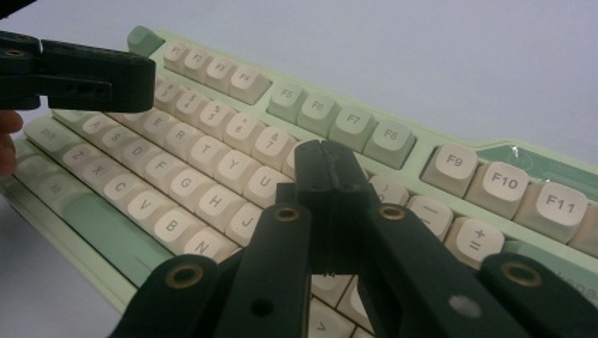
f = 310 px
(1) In this picture, how far from the camera is the spot at pixel (185, 80)?
Solution: 0.186 meters
(2) How far does the spot at pixel (124, 144) lie from the point of view of this shot?
Solution: 0.162 meters
(3) Estimate how far the spot at pixel (185, 80) lies from the spot at pixel (381, 196) in the physical scene.
Solution: 0.136 meters
(4) How far back from the lens is the spot at pixel (96, 190)?
Solution: 0.152 meters
(5) Let me know the depth of the spot at pixel (397, 78).
Solution: 0.210 meters
(6) Depth estimate for the spot at pixel (492, 126), please.
Solution: 0.180 meters
